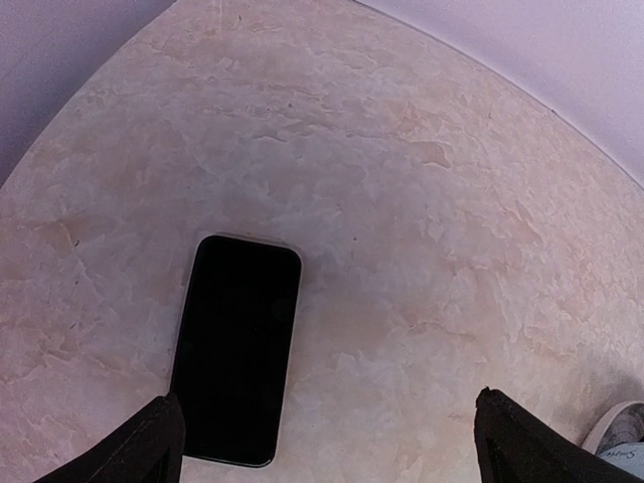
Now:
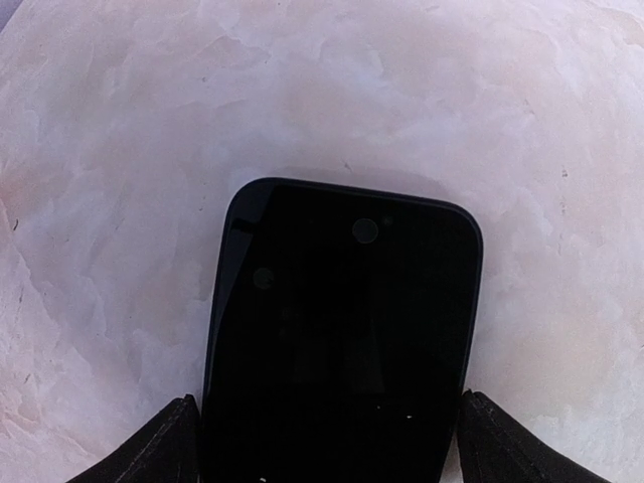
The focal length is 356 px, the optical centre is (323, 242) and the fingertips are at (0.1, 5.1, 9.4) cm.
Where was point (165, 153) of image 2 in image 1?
[168, 220]
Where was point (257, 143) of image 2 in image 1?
[210, 220]
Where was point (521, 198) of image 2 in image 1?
[328, 249]
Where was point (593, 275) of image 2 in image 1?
[370, 286]
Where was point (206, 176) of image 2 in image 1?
[188, 232]
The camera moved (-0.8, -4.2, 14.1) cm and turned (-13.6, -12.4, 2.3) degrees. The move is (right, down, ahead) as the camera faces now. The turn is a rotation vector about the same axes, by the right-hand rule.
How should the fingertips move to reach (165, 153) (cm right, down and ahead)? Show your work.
Match in image 1: (168, 220)
Lens distortion: too large to triangulate
Estimated depth ≈ 10.7 cm
Right of the camera ≈ -5.2 cm
Down from the camera ≈ -2.9 cm
From the fingertips = (right, down, depth) - fingertips = (-5.2, -2.9, 10.7) - (0.1, 5.1, 9.4) = (-5.3, -8.0, 1.3) cm
Between the fingers? no
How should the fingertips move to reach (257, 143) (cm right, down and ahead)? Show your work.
Match in image 1: (210, 220)
Lens distortion: too large to triangulate
Estimated depth ≈ 10.7 cm
Right of the camera ≈ -2.1 cm
Down from the camera ≈ -3.1 cm
From the fingertips = (right, down, depth) - fingertips = (-2.1, -3.1, 10.7) - (0.1, 5.1, 9.4) = (-2.2, -8.2, 1.3) cm
Between the fingers? no
